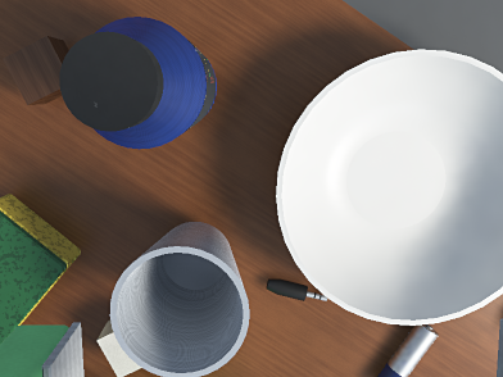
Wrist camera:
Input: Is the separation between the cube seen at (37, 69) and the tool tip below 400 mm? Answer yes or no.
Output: Yes
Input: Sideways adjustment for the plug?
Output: Right 20 mm
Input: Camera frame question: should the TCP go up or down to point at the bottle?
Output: Up
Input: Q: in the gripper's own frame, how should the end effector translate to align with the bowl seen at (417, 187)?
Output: Right 95 mm and up 3 mm
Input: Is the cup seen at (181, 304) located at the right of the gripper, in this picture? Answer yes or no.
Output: No
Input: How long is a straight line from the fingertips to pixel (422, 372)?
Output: Roughly 266 mm
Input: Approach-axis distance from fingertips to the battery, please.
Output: Roughly 199 mm
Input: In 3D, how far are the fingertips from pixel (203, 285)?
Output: Roughly 220 mm
